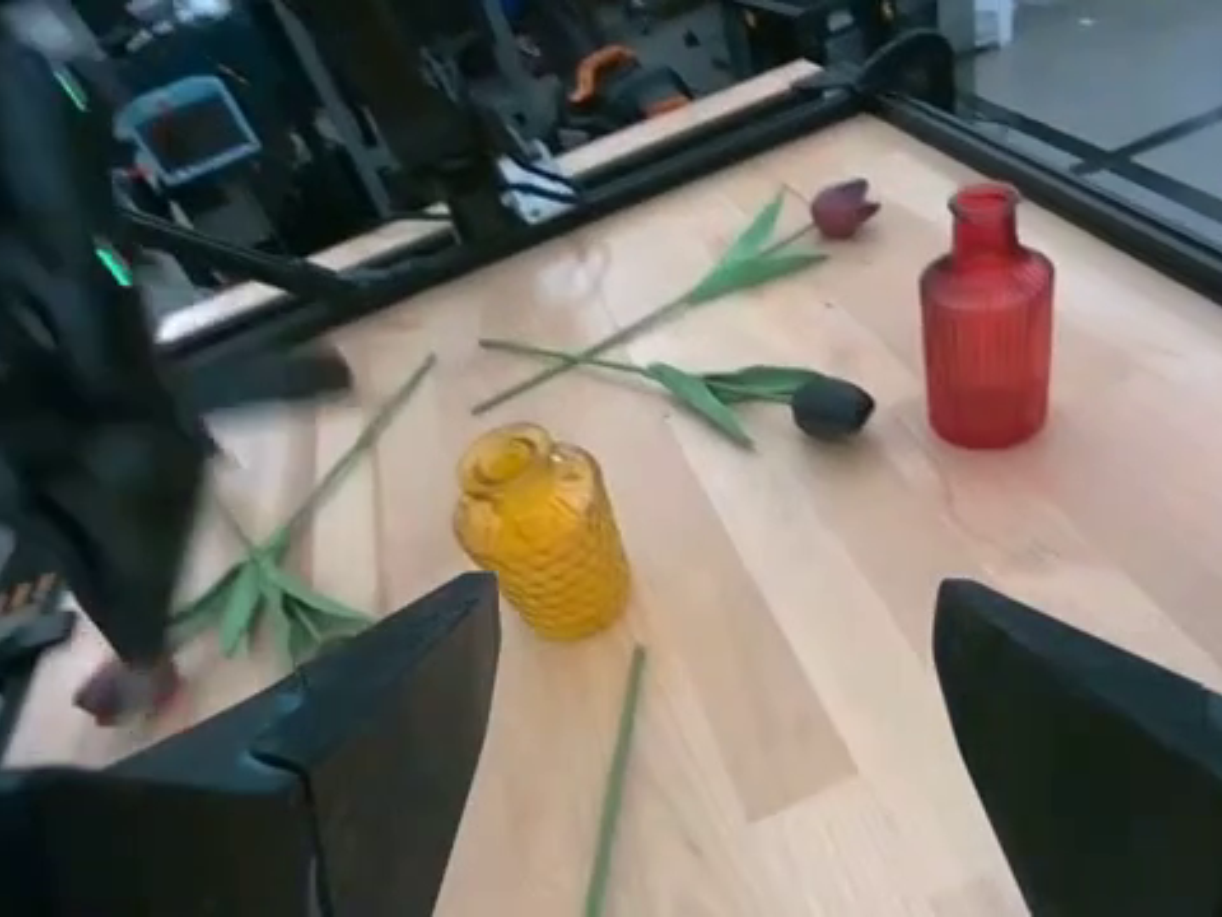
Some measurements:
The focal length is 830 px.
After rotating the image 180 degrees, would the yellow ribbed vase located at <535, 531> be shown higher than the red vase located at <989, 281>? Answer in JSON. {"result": "yes"}
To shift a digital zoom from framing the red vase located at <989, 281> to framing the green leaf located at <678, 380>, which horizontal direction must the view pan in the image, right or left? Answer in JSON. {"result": "left"}
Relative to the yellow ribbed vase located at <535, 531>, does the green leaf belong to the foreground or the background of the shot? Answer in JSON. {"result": "the background"}
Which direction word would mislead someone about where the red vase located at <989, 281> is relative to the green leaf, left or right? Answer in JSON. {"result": "left"}
